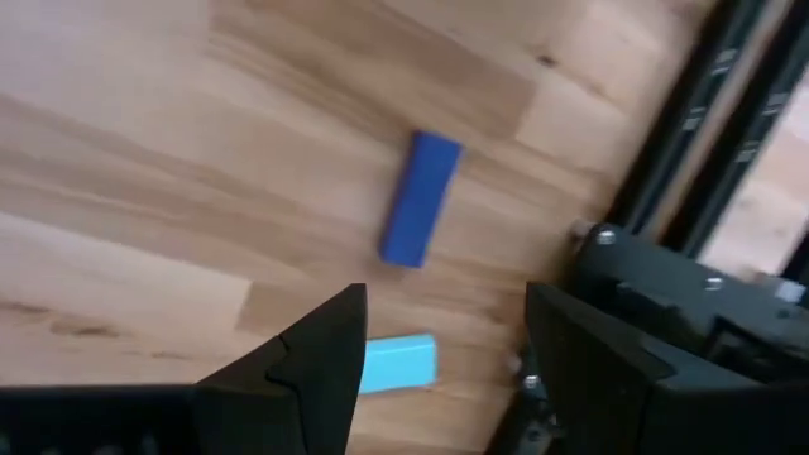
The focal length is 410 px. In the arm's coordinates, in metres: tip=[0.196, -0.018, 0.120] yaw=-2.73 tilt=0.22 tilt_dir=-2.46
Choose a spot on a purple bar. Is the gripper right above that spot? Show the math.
Purple bar: pixel (420, 199)
Spot straight below the gripper: (380, 190)
Error right in the image ≈ 0.022 m
Error up in the image ≈ -0.003 m
Image right, in the arm's axes = (cos(yaw), sin(yaw)) = (cos(-2.73), sin(-2.73)) = (-0.916, -0.400)
Image up, in the arm's axes = (-sin(yaw), cos(yaw)) = (0.400, -0.916)
Move = error right * image right + error up * image up = 0.022 * (-0.916, -0.400) + (-0.003) * (0.400, -0.916) = (-0.021, -0.006) m
Goal = tip + move = (0.196, -0.018) + (-0.021, -0.006) = (0.175, -0.024) m
Length of the move = sqrt((-0.021)^2 + (-0.006)^2) = 0.022 m
Lined up (within 0.02 m)? 0.022 >= 0.02, so no
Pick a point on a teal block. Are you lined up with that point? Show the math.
Teal block: pixel (398, 362)
Spot straight below the gripper: (380, 190)
Error right in the image ≈ 0.009 m
Error up in the image ≈ -0.110 m
Image right, in the arm's axes = (cos(yaw), sin(yaw)) = (cos(-2.73), sin(-2.73)) = (-0.916, -0.400)
Image up, in the arm's axes = (-sin(yaw), cos(yaw)) = (0.400, -0.916)
Move = error right * image right + error up * image up = 0.009 * (-0.916, -0.400) + (-0.110) * (0.400, -0.916) = (-0.052, 0.097) m
Goal = tip + move = (0.196, -0.018) + (-0.052, 0.097) = (0.144, 0.079) m
Length of the move = sqrt((-0.052)^2 + 0.097^2) = 0.110 m
Lined up (within 0.02 m)? 0.110 >= 0.02, so no
